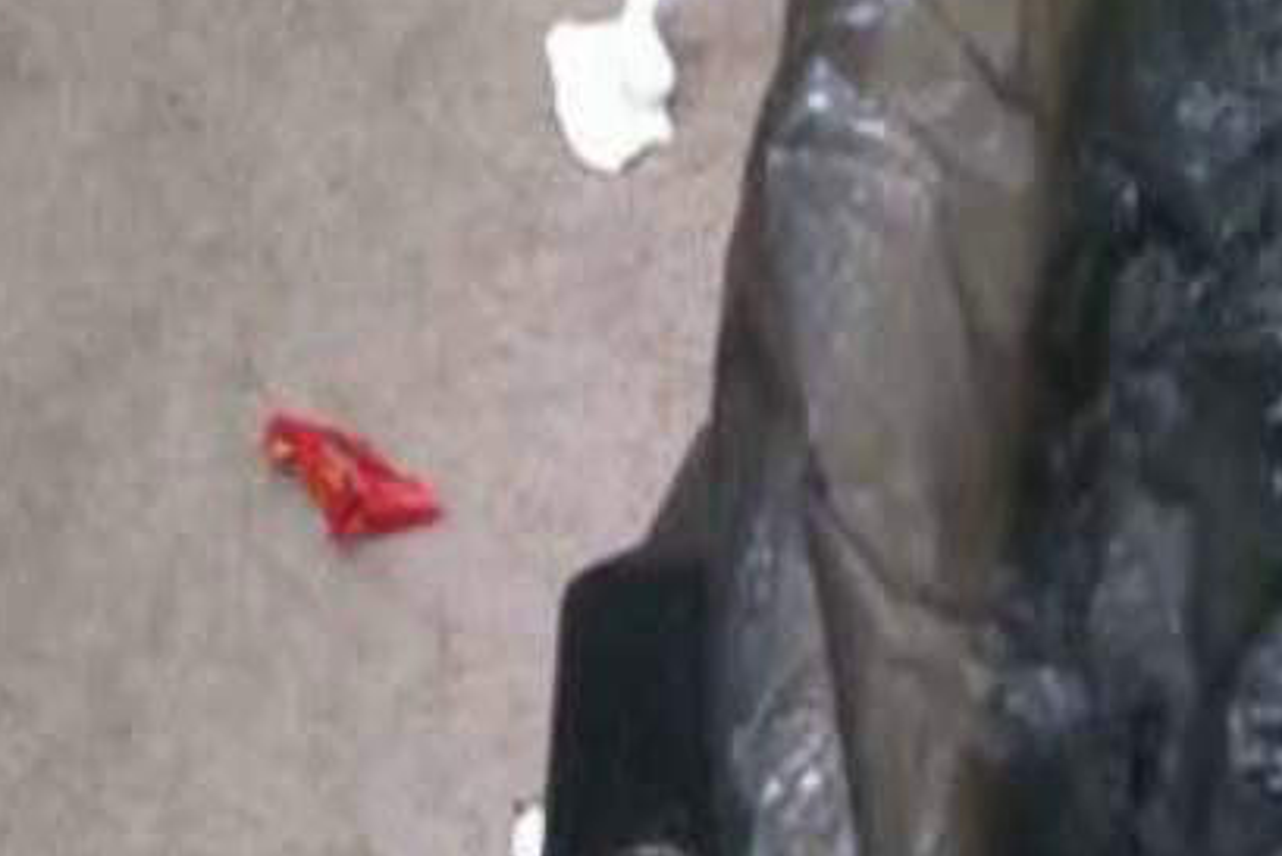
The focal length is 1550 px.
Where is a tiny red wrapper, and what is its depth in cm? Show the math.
Position in the image: (362, 493)
Edge pixels: (263, 427), (403, 528)
Size in the image = sqrt((403 - 263)^2 + (528 - 427)^2) = 173 px
True size: about 7.7 cm
Depth = focal length * true size / size in the image = 1550 * 7.7 / 173 = 69.0 cm
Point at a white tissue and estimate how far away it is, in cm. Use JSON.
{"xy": [612, 61], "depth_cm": 81.6}
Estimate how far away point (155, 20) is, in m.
0.85
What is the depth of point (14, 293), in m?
0.75
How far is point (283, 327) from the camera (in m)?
0.74
